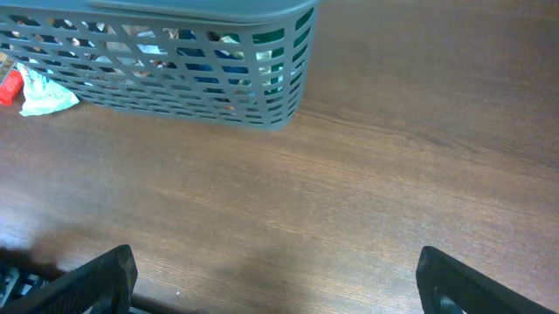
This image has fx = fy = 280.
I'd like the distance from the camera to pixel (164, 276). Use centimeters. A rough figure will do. 39 cm
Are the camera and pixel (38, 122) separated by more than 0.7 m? no
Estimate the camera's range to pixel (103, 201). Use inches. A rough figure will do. 17 in
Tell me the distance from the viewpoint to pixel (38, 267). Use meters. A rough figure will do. 0.41 m
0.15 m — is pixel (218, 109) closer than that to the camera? no
